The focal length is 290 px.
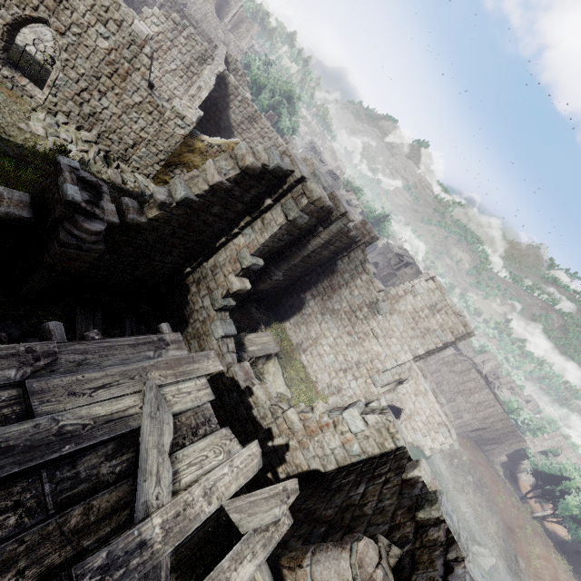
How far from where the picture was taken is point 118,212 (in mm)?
8312

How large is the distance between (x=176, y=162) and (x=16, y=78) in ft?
23.8

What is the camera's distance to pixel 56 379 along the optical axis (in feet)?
9.57

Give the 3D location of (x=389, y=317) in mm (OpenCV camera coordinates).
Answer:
(7459, 2009, 21797)

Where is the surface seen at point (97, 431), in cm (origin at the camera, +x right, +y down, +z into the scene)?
(-191, 140, 287)

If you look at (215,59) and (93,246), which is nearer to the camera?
(93,246)

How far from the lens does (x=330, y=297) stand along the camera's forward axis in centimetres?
1880

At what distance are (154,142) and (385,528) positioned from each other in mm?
18039

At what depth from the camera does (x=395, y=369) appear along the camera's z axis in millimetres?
21984

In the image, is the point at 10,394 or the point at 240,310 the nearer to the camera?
the point at 10,394

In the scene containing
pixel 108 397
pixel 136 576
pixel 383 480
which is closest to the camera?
pixel 136 576

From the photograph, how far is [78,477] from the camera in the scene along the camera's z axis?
2.63 meters

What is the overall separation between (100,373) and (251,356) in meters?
11.7

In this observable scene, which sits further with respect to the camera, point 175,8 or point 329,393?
point 175,8

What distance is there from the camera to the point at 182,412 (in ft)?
12.5

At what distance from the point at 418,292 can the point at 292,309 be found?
921cm

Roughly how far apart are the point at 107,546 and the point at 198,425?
151 cm

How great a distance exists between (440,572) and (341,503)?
325cm

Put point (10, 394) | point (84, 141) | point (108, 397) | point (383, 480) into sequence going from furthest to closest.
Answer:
point (84, 141) → point (383, 480) → point (108, 397) → point (10, 394)

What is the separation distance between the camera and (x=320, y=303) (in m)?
19.1

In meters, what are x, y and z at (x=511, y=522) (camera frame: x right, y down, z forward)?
(28.23, 29.62, 37.09)

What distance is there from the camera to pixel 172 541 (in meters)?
2.81

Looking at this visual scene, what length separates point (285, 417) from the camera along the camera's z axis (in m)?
9.52
